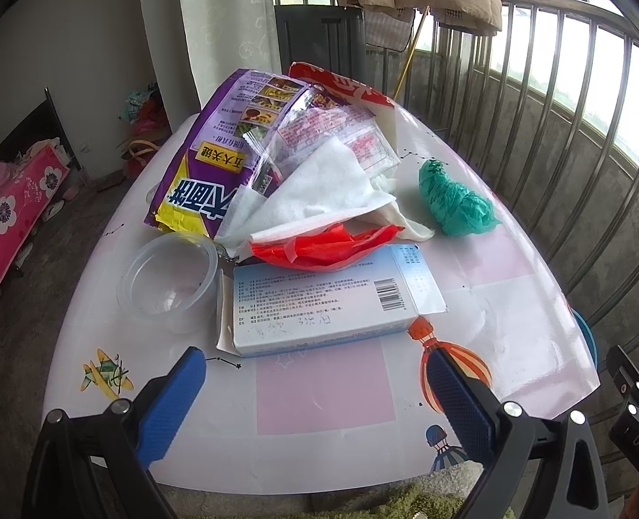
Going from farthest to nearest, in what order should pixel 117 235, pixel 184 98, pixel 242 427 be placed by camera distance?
1. pixel 184 98
2. pixel 117 235
3. pixel 242 427

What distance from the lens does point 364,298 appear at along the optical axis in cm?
18.5

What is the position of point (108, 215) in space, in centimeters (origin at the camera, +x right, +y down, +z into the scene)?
(-114.8, -26.2, 114.6)

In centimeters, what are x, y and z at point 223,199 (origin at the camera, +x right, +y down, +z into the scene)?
(-8.1, -5.2, 21.7)

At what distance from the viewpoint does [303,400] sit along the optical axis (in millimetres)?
164

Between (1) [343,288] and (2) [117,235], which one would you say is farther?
(2) [117,235]

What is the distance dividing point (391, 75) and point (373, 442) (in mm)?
1725

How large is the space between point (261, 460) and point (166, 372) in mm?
100

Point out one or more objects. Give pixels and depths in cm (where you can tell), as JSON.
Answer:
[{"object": "clear plastic bowl", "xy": [167, 279]}, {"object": "red wrapper", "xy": [324, 246], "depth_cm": 17.7}, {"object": "green crumpled bag", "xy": [457, 197], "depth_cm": 23.7}, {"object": "purple bag", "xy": [216, 156], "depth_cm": 21.7}, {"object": "blue-white box", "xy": [324, 303], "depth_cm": 18.3}]

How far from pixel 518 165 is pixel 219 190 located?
1.140m

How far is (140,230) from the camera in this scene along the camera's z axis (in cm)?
28.7

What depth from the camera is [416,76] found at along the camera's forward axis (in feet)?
4.308

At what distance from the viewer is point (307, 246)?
0.570 feet

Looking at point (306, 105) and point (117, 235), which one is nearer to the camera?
point (306, 105)

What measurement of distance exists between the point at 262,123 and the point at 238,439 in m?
0.247

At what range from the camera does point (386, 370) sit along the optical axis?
0.574ft

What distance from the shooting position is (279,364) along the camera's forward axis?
7.15 inches

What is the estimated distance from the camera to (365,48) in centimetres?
79.2
